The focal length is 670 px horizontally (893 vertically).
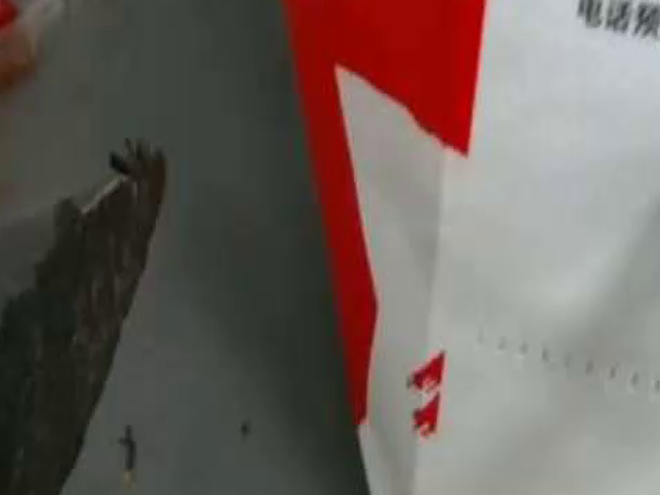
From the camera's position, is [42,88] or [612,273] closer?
[612,273]

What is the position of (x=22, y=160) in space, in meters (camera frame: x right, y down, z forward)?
(-0.146, -0.032, 0.335)

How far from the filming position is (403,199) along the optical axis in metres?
0.151

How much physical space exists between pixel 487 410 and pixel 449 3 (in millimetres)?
79

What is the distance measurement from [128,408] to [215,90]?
0.476 ft

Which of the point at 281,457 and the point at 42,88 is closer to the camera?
the point at 281,457

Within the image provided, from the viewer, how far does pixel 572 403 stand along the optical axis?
15.7 cm

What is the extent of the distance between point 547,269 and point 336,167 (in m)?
0.057

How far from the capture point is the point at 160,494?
254 mm

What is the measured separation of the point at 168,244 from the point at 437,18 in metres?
0.209

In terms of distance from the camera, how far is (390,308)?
170 millimetres

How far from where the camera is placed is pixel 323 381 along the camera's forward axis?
0.276 m

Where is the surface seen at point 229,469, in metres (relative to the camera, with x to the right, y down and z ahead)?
(-0.036, 0.061, 0.258)

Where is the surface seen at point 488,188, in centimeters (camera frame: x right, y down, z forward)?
(3.3, -0.9, 13.6)

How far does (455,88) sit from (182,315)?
0.190 meters

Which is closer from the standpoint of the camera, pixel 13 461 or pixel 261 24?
pixel 13 461

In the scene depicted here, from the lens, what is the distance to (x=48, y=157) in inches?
13.23

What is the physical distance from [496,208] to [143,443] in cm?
17.3

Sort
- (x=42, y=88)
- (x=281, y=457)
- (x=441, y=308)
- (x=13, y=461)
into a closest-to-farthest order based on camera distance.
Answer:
1. (x=13, y=461)
2. (x=441, y=308)
3. (x=281, y=457)
4. (x=42, y=88)

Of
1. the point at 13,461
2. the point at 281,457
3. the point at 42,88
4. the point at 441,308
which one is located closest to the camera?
the point at 13,461

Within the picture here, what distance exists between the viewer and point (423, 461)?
0.179 m

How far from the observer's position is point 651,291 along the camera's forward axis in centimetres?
13.8

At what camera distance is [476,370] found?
0.160 m
